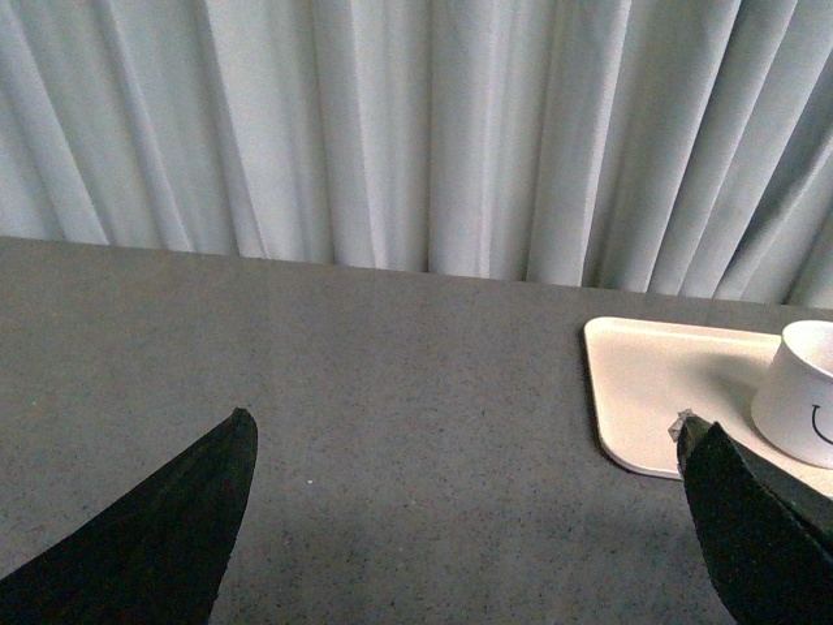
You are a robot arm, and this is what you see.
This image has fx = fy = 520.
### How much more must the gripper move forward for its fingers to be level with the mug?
about 24.1 centimetres

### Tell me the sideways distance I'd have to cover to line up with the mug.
right by 28.8 centimetres

